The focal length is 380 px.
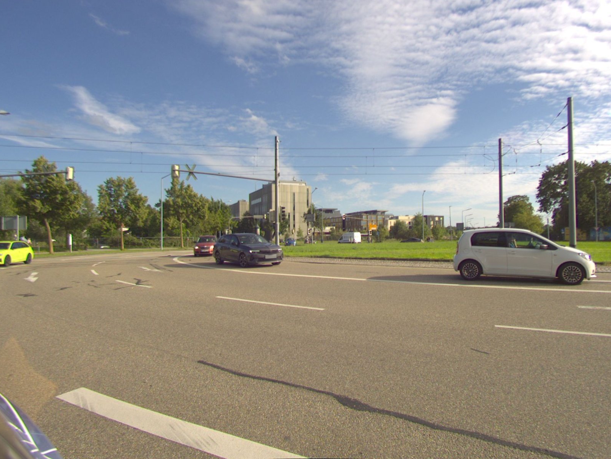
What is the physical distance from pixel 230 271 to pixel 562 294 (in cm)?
1138

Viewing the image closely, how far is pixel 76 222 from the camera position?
49432 millimetres

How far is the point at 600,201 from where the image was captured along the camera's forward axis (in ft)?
237

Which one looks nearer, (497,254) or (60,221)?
(497,254)

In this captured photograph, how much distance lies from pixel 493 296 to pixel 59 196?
40.1m

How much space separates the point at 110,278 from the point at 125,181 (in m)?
38.4

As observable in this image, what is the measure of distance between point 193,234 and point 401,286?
2703 inches

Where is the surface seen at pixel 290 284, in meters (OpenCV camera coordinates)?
(-0.41, 1.50, 10.76)

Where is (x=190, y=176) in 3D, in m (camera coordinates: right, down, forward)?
(-8.39, -3.78, 28.15)

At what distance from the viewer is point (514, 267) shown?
10.0 m

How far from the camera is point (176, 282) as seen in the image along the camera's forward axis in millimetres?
12233

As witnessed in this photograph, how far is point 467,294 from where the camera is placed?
8431mm

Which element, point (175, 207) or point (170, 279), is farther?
point (175, 207)

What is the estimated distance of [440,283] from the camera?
404 inches

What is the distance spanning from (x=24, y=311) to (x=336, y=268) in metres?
10.3

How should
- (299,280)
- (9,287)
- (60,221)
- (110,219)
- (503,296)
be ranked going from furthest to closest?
(60,221) > (110,219) > (9,287) > (299,280) > (503,296)

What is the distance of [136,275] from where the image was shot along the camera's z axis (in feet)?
48.6

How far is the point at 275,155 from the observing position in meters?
29.3

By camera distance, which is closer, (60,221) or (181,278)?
(181,278)

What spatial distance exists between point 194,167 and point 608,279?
992 inches

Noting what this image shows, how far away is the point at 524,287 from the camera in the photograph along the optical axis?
9.16 meters

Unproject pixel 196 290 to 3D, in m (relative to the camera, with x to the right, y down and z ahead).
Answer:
(-2.86, 1.57, 10.18)

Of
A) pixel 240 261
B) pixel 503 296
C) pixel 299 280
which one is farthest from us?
pixel 240 261
